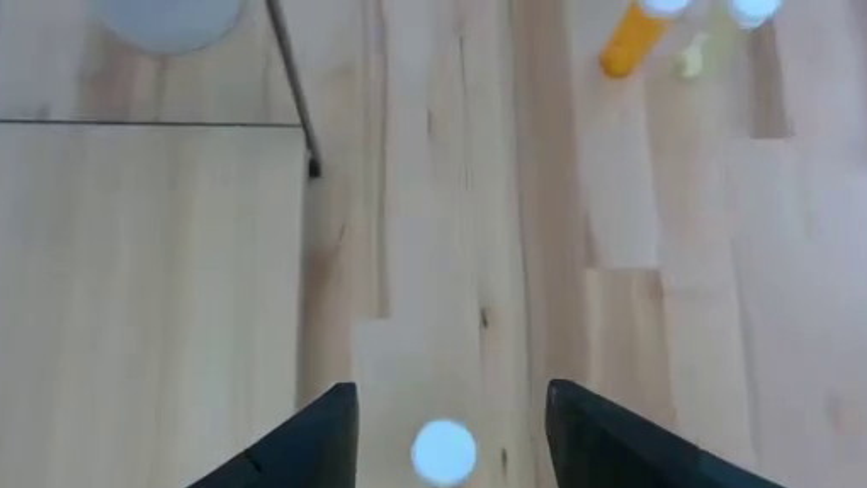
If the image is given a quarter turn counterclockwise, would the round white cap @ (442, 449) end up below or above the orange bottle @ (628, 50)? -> below
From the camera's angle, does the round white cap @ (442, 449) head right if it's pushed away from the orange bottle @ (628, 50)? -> no
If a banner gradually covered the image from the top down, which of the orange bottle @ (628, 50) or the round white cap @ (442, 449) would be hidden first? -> the orange bottle
